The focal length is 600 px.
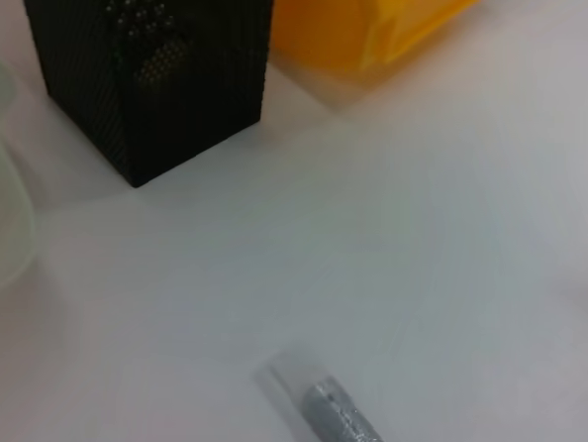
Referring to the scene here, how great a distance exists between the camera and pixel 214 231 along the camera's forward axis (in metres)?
0.25

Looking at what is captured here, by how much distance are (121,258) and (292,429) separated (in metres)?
0.09

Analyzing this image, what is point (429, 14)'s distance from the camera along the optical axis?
28.7cm

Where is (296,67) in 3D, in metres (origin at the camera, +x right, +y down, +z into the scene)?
(0.001, -0.081, 0.319)

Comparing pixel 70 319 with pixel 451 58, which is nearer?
pixel 70 319

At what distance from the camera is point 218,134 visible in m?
0.27

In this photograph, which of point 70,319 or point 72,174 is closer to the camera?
point 70,319

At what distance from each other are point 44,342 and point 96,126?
0.09 meters

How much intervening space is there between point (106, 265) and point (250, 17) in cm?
11.1

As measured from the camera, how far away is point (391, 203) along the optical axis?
0.895 feet

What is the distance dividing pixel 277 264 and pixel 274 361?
42 mm

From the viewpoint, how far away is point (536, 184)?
292mm

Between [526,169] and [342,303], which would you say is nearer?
[342,303]

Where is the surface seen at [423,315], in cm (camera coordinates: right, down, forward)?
(5.1, 3.8, 24.2)

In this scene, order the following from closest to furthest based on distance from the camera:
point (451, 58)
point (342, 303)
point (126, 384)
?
point (126, 384), point (342, 303), point (451, 58)

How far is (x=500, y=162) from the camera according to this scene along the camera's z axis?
0.979 feet

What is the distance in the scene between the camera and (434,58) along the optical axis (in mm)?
341

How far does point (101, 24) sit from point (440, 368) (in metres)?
0.17

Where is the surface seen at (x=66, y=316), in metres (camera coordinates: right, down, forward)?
(-0.083, 0.035, 0.221)

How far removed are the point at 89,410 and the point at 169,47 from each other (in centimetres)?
12.8

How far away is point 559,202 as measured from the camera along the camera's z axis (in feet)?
0.94

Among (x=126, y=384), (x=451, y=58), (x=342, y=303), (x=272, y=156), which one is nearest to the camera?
(x=126, y=384)

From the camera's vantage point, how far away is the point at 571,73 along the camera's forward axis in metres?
0.35
